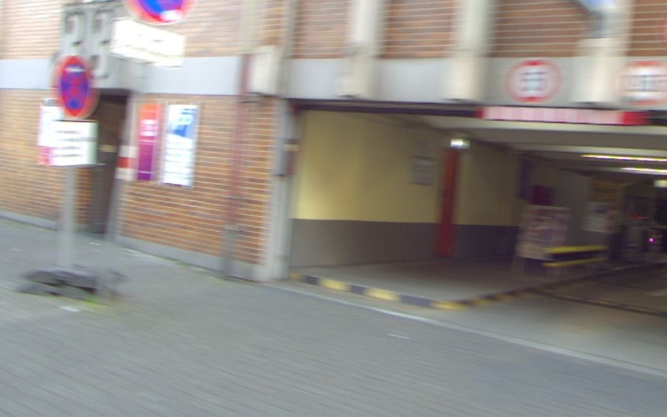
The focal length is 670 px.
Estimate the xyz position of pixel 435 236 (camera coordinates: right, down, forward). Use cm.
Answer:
(183, 48, 1177)

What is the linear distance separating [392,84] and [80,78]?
121 inches

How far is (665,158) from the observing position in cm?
1012

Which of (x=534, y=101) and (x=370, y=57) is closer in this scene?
(x=534, y=101)

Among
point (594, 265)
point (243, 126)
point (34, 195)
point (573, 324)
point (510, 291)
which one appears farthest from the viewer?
point (594, 265)

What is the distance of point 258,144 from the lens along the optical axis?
816 cm

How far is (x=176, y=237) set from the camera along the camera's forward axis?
29.6ft

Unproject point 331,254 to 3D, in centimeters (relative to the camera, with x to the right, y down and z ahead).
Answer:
(0, 62, 949)

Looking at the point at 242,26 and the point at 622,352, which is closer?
the point at 622,352

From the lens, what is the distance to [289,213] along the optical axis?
27.6ft

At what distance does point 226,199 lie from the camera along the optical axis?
8.49m

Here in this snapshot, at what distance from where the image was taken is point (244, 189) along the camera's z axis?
827 cm

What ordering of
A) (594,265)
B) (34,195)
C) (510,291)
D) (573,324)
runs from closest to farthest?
(573,324), (510,291), (34,195), (594,265)

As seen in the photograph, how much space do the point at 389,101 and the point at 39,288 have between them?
3891 mm

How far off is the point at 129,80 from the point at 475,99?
519 centimetres

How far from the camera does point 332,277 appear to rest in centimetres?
852

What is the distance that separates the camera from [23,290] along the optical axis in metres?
6.79

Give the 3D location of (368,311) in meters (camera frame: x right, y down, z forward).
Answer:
(0.38, 1.06, 7.15)

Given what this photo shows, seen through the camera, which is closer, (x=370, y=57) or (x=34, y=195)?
(x=370, y=57)

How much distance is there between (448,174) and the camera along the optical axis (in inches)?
504

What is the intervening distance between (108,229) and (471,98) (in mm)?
6927

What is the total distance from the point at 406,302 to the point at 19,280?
162 inches

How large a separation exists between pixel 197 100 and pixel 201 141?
538 mm
